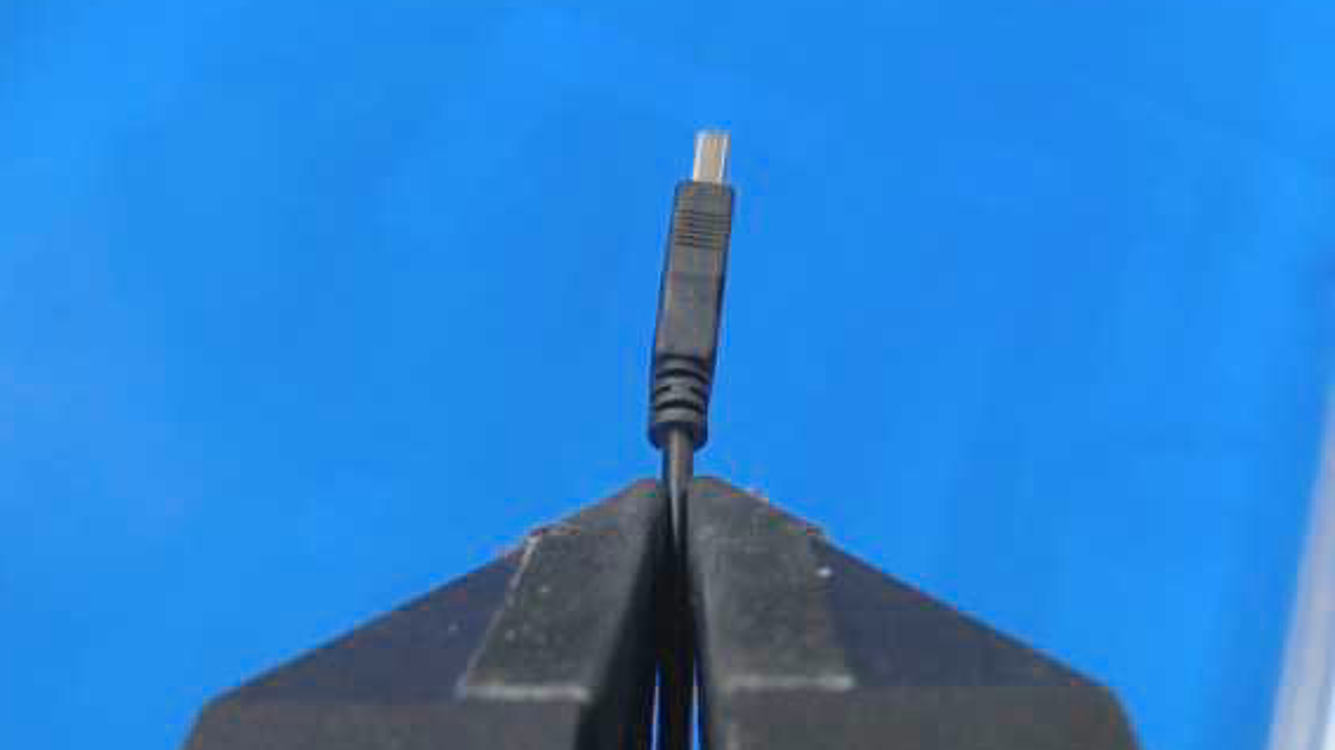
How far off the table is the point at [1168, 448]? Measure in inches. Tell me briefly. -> Measured up from the table, the point at [1168, 448] is at 0.0 inches.
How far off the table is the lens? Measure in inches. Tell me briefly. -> The lens's height over the table is 9.2 inches.
